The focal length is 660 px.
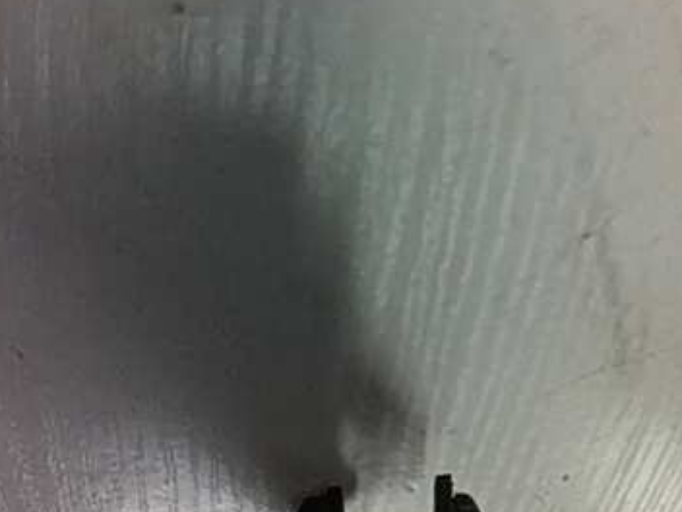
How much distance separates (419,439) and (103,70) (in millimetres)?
68

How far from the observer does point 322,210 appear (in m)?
0.072

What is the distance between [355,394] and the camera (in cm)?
8.8

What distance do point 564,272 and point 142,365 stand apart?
0.059 meters

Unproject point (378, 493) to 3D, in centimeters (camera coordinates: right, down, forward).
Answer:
(0.5, 3.8, 10.0)

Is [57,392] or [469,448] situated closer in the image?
[57,392]

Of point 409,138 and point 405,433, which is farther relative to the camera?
point 405,433

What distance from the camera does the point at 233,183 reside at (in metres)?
0.067

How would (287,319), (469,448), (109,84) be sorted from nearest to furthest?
(109,84), (287,319), (469,448)

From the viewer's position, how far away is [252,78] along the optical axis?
6.2 centimetres

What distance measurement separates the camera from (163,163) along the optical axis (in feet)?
0.208

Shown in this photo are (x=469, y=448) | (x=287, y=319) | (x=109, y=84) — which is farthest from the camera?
(x=469, y=448)

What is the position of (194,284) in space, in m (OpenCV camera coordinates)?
(-0.016, 0.003, 0.071)

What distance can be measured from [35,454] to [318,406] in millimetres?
37

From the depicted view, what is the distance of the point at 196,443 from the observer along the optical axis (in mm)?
82

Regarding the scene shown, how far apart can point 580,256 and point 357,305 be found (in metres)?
0.034

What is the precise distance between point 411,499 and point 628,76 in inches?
2.88

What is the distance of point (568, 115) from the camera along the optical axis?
0.078 m

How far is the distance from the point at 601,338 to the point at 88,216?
0.080 m

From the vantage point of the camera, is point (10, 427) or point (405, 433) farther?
point (405, 433)

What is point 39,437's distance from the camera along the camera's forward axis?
0.073 metres

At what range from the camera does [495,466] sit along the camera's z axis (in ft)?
0.354

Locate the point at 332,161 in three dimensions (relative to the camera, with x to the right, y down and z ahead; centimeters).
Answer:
(-0.1, -1.0, 7.0)
